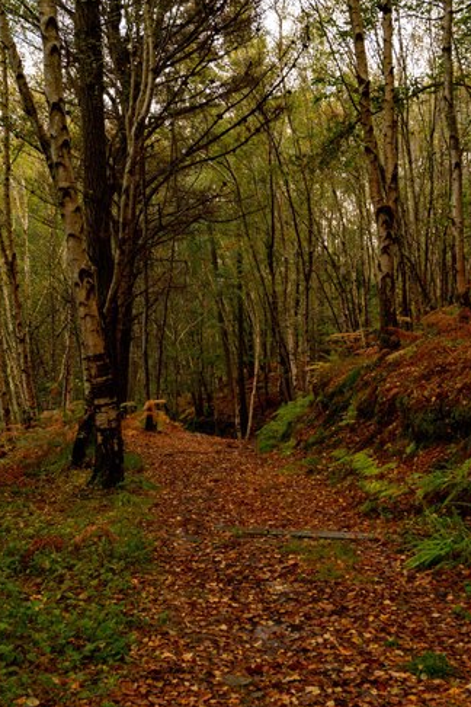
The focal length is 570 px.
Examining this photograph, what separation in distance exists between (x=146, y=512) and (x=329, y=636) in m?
3.83

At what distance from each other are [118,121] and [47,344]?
28889 millimetres

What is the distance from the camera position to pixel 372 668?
13.7 feet

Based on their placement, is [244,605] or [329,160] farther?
[329,160]

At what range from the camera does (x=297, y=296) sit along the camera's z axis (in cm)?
2320

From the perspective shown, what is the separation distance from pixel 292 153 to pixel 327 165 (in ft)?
33.1

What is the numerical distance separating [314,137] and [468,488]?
1538 centimetres

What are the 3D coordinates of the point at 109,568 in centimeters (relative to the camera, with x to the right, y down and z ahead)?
(-131, 224, 589)

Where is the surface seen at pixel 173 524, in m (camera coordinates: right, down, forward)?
(-0.84, 2.33, 7.70)

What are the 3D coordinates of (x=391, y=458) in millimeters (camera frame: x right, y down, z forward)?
(2413, 1629, 8634)

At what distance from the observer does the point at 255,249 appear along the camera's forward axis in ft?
71.2

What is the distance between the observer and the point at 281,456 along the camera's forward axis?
1298 cm

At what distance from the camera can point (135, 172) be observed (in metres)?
9.90

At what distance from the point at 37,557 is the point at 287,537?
298 centimetres

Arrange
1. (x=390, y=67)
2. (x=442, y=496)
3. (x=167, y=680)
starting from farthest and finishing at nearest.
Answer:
(x=390, y=67) > (x=442, y=496) > (x=167, y=680)

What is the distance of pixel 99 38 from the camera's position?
40.5 feet

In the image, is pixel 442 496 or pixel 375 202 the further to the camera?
pixel 375 202

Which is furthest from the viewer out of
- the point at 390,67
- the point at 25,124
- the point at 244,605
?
the point at 25,124

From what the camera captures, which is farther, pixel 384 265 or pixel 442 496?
pixel 384 265

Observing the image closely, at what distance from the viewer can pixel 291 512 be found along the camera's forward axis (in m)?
8.29

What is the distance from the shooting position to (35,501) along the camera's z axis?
857 centimetres

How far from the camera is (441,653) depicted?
13.9 feet

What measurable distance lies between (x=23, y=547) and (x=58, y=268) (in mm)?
24556
